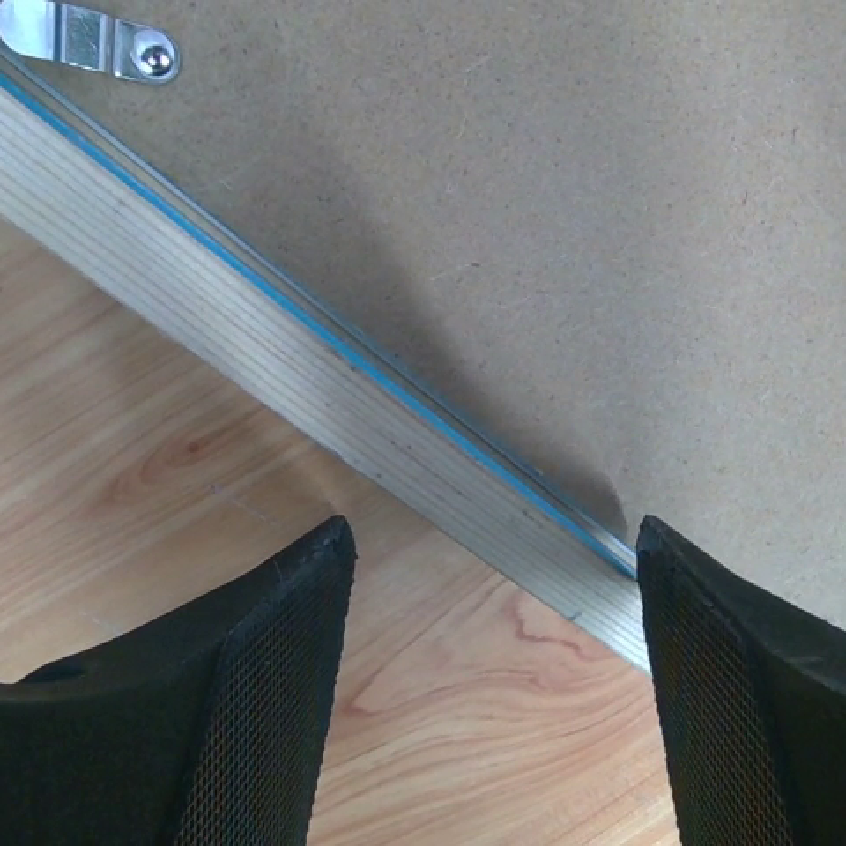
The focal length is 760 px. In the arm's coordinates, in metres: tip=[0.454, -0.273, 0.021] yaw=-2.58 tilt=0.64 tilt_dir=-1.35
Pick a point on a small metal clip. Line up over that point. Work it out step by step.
Small metal clip: at (136, 62)
Going straight down, the gripper lands at: (485, 525)
Offset right in the picture ≈ -0.057 m
Offset up in the picture ≈ 0.081 m
Picture right, in the arm's axes = (cos(yaw), sin(yaw)) = (cos(-2.58), sin(-2.58)) = (-0.846, -0.533)
Picture up, in the arm's axes = (-sin(yaw), cos(yaw)) = (0.533, -0.846)
Move = offset right × picture right + offset up × picture up = -0.057 × (-0.846, -0.533) + 0.081 × (0.533, -0.846) = (0.091, -0.038) m
Target = tip + move = (0.454, -0.273) + (0.091, -0.038) = (0.545, -0.311) m
Distance to move = √(0.091² + (-0.038)²) = 0.099 m
Lined up to begin with (within 0.02 m)? 0.099 ≥ 0.02, so no
